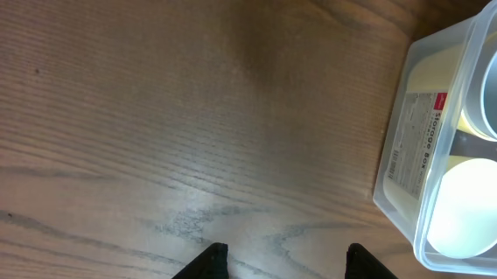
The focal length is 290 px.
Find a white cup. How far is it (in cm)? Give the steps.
Location: (475, 208)
Edges: (461, 258), (488, 159)
Apparent size = √((488 − 461)² + (258 − 159)²) = 103 px
Real size ≈ 7.4 cm
Distance from the camera = focal length × real size / apparent size = 290 × 7.4 / 103 = 20.8 cm
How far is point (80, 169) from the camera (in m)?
0.246
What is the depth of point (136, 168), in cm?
25.3
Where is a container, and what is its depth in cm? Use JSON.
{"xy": [424, 139], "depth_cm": 20.4}
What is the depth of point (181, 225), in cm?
27.1
